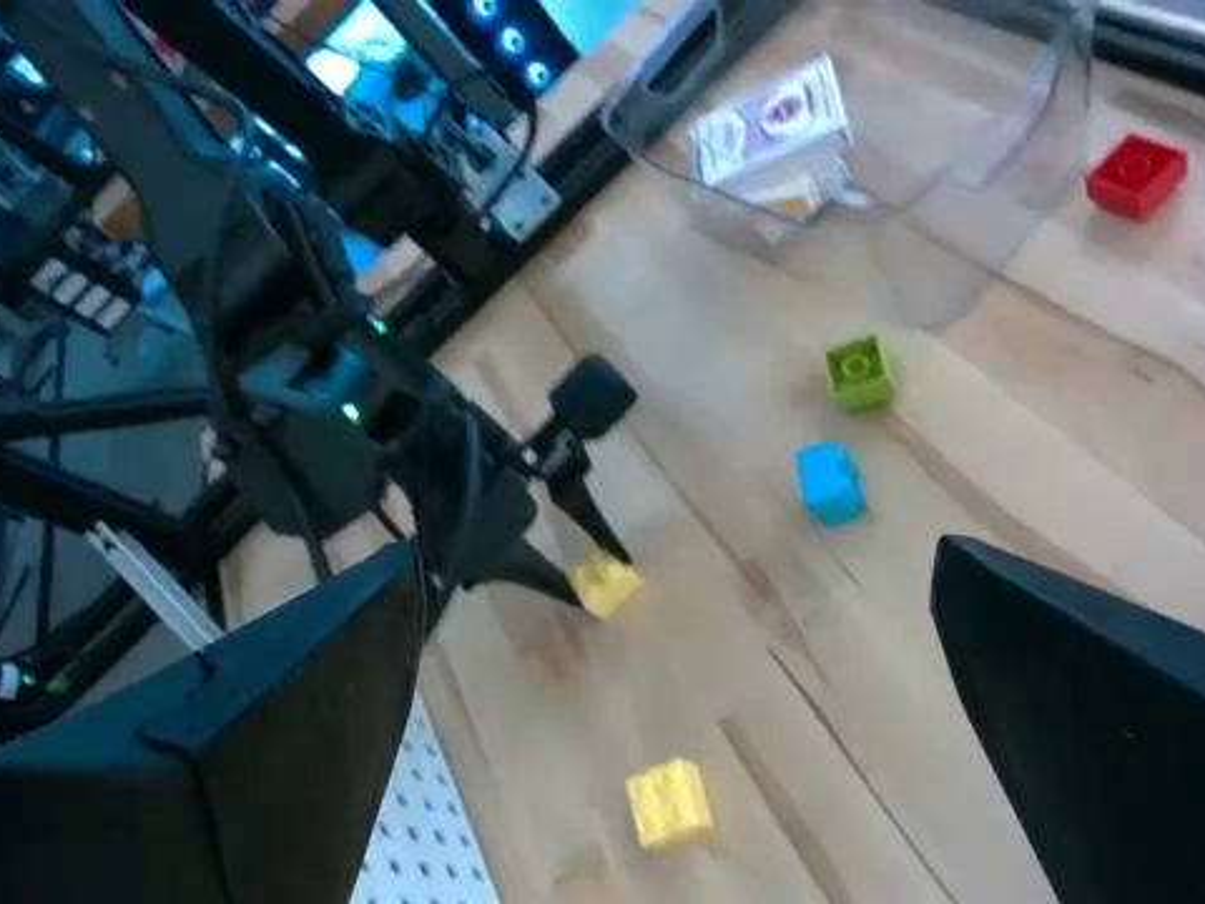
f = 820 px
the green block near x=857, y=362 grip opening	33 millimetres
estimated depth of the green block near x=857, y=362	442 millimetres
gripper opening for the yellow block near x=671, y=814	36 millimetres
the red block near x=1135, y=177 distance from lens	400 millimetres
